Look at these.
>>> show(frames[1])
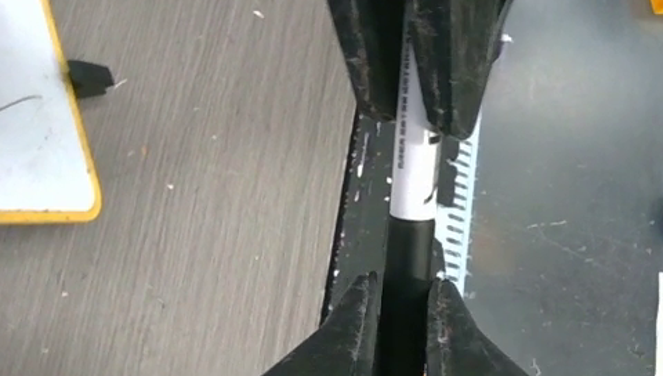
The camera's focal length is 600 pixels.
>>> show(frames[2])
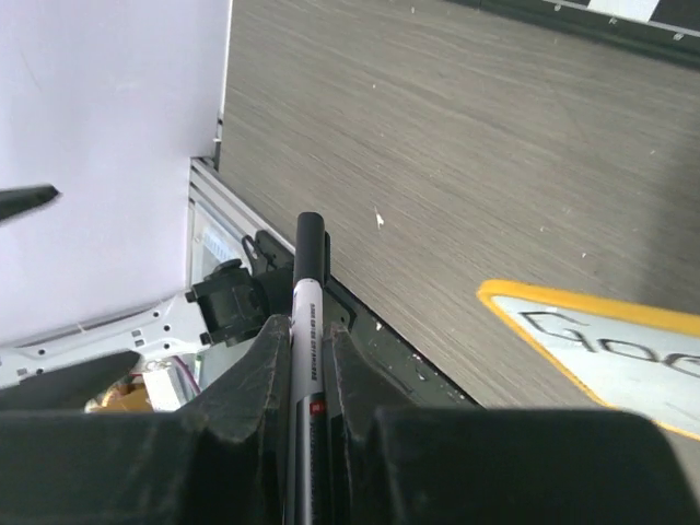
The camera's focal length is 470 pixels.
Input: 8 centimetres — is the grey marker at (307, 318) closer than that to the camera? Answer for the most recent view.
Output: No.
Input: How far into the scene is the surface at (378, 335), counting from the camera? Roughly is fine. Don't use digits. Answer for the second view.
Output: Fifty-two centimetres.
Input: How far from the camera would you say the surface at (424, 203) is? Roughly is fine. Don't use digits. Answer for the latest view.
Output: Forty-four centimetres.
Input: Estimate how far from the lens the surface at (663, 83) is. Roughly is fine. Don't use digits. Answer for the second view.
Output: Twenty-nine centimetres.
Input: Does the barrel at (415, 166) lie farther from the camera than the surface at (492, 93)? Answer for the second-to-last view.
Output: No.
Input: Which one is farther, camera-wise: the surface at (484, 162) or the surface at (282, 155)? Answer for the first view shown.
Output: The surface at (484, 162).
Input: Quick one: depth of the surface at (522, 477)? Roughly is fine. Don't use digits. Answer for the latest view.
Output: Three centimetres.
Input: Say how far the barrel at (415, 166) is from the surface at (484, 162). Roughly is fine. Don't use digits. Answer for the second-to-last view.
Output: Forty-six centimetres.
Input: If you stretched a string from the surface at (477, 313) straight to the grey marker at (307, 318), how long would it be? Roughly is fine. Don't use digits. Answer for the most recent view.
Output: Thirty-one centimetres.
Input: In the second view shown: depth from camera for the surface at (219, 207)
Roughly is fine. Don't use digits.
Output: Seventy-two centimetres.
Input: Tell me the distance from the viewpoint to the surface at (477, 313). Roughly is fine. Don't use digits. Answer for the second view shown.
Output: Forty-two centimetres.
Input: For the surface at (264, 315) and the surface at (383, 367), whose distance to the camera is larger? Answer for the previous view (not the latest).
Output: The surface at (264, 315).
